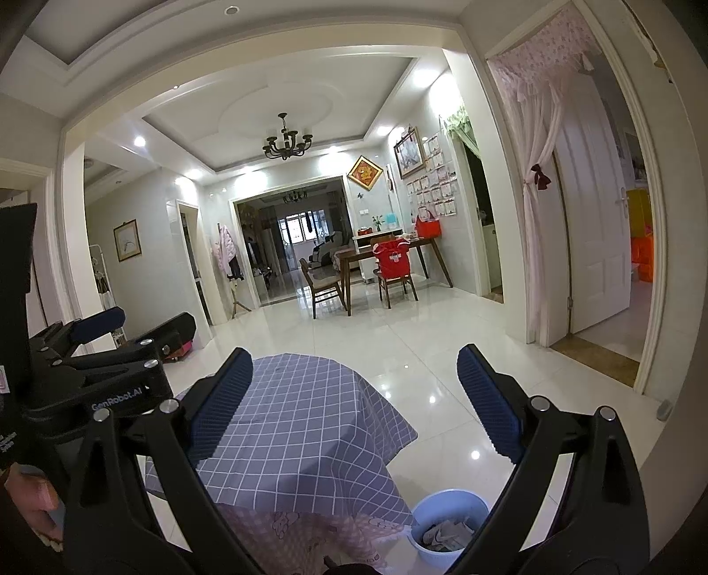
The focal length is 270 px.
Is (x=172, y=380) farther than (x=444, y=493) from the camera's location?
Yes

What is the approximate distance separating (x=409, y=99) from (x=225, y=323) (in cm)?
426.7

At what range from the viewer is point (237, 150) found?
3596 millimetres

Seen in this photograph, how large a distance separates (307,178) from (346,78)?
2.438 m

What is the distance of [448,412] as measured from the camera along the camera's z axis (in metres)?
1.256

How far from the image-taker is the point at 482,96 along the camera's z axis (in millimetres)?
1373

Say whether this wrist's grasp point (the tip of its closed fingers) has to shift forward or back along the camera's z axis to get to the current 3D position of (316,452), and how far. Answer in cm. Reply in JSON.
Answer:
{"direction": "forward", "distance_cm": 24.7}

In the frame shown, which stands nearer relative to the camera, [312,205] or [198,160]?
[198,160]

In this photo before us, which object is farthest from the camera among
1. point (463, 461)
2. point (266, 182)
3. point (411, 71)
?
point (266, 182)

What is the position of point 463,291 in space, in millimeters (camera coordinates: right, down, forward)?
(1322, 229, 3139)

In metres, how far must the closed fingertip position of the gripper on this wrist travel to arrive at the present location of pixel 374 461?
0.444

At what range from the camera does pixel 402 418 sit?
2.480 feet

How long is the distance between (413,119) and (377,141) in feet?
4.550

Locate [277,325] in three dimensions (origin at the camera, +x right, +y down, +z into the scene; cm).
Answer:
(-102.4, 69.8, 346.0)

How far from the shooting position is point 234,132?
2951mm

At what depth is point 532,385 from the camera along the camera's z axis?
3.947ft

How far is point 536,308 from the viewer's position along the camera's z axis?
59.05 inches

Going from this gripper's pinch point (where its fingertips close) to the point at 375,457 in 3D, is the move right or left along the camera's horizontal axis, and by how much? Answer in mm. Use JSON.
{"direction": "right", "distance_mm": 37}

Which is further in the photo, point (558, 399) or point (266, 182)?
point (266, 182)

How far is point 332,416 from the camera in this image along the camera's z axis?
1.545ft

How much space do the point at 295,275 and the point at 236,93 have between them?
3663 millimetres

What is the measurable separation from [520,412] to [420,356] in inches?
79.11

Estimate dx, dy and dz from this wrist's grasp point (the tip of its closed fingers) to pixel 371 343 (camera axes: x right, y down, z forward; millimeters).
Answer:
(148, 592, 2263)

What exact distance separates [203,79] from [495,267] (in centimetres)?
342.1

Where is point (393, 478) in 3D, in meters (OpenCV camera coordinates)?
(0.164, 0.874, 0.907)

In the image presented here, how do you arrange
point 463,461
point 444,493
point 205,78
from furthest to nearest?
point 205,78 → point 463,461 → point 444,493

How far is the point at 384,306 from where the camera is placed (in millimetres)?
3357
